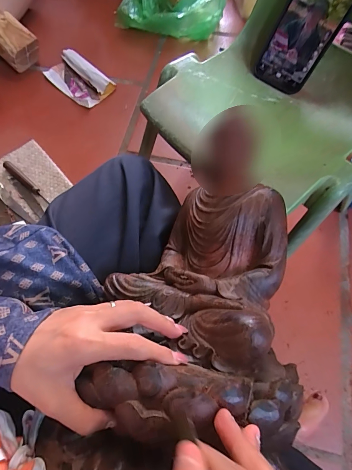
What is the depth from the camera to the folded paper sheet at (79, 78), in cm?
82.8
